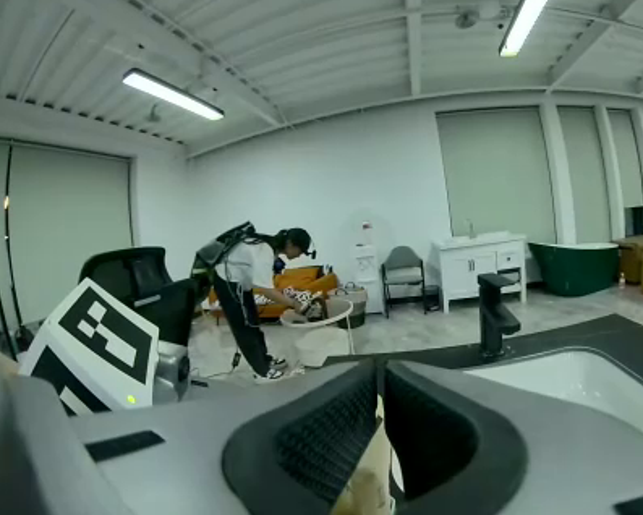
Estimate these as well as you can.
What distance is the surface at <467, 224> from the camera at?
Roughly 115.3 inches from the viewpoint.
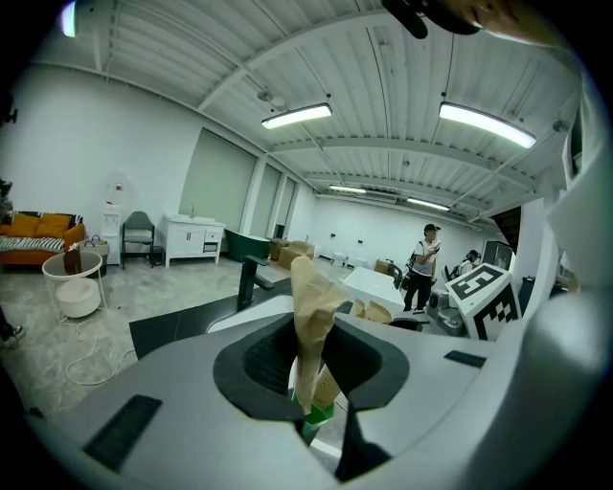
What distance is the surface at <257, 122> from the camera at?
Roughly 96.8 inches from the viewpoint.
